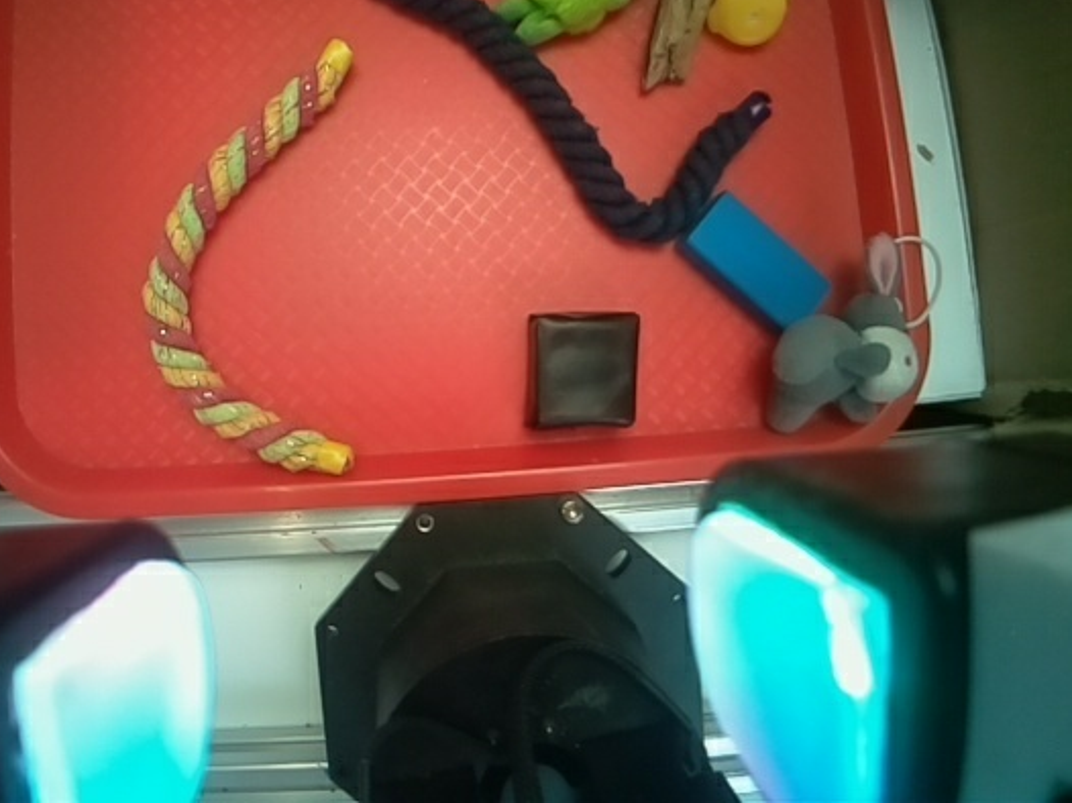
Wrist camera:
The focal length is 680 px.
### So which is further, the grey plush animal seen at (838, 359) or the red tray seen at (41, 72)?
The red tray

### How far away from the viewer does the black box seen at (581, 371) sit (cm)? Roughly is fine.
26 cm

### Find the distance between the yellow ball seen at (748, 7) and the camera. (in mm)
276 mm

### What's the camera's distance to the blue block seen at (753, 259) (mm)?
273 mm

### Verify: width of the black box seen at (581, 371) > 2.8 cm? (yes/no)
Yes

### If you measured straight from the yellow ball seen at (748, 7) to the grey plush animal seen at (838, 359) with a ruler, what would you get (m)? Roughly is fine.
0.15 m

